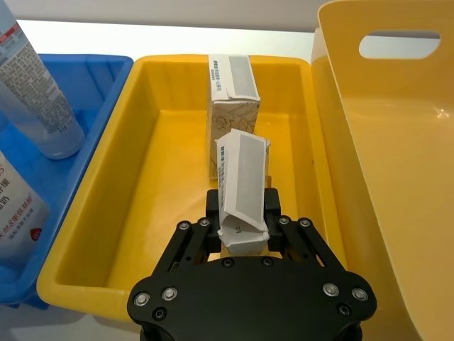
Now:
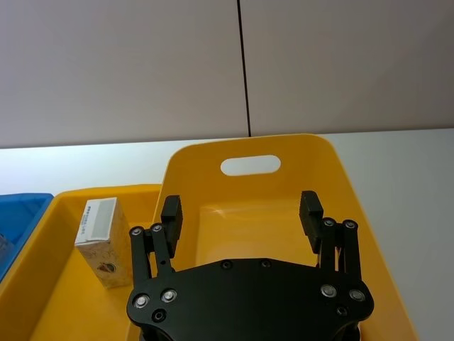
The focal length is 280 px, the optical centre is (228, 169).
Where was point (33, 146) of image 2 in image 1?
[66, 21]
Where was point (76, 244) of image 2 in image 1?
[215, 101]
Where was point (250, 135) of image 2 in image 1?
hidden
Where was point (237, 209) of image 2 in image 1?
[355, 107]
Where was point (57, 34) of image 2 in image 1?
out of view
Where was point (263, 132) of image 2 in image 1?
hidden
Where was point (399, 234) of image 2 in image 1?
out of view
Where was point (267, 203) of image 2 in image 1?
[391, 103]
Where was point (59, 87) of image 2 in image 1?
out of view
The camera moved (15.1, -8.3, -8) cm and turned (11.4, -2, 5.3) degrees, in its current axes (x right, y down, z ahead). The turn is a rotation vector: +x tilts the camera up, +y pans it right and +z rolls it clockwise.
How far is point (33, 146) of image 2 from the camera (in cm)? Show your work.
In image 1: (66, 21)
Lens distortion: small
Corrected for the turn = (66, 21) rotated by (-11.4, 2, -5.3) degrees = (81, 101)
Shift in x = 81 - 33 = 48 px
Pixels from centre = 81 - 228 = -147 px
Depth = (focal length * move right - pixels from centre * move ahead) / shift = (280 * 15.1 - (-147) * (-8)) / 48 = (4228 - 1176) / 48 = 3052 / 48 = 63.6 cm
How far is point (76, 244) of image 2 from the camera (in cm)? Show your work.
In image 1: (215, 101)
Lens distortion: small
Corrected for the turn = (215, 101) rotated by (-11.4, 2, -5.3) degrees = (222, 159)
Shift in x = 222 - 76 = 146 px
Pixels from centre = 222 - 228 = -6 px
Depth = (focal length * move right - pixels from centre * move ahead) / shift = (280 * 15.1 - (-6) * (-8)) / 146 = (4228 - 48) / 146 = 4180 / 146 = 28.6 cm
